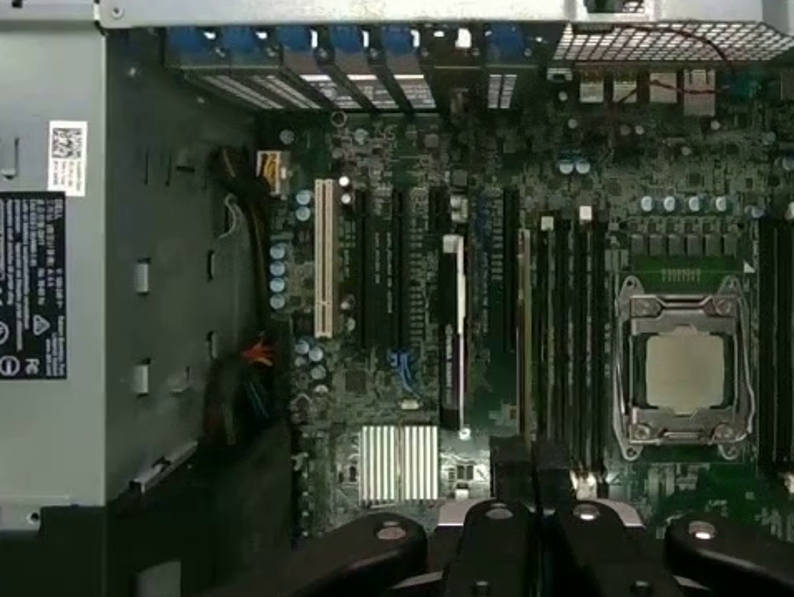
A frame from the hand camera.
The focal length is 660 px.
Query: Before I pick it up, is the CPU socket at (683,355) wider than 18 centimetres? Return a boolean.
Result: false
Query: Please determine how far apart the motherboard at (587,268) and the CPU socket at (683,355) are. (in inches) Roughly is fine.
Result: ~3 inches
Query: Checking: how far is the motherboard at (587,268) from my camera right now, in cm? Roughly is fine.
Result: ~37 centimetres
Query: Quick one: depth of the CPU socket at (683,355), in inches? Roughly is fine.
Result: ~14 inches
